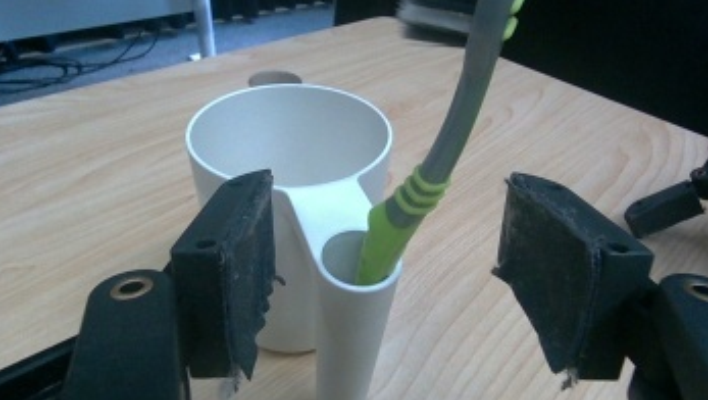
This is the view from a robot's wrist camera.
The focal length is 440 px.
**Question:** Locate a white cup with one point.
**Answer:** (288, 139)

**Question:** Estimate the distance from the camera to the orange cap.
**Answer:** Not in this picture

